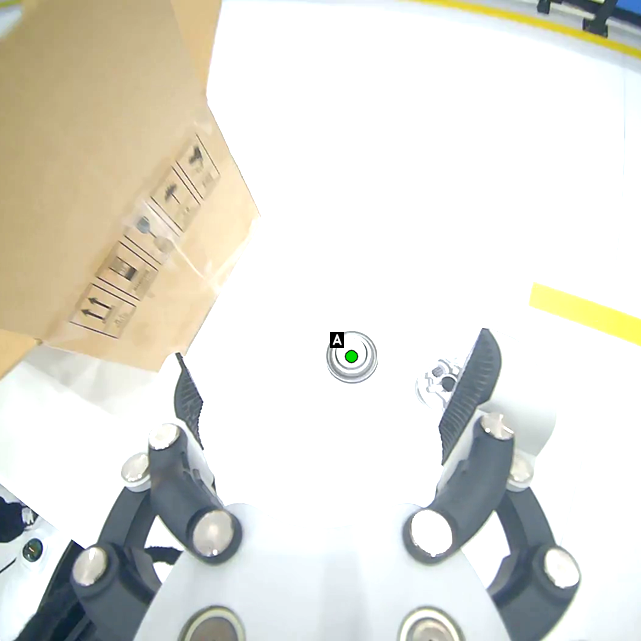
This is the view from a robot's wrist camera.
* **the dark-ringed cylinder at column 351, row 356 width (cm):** 4.2
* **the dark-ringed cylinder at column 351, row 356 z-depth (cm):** 22.5
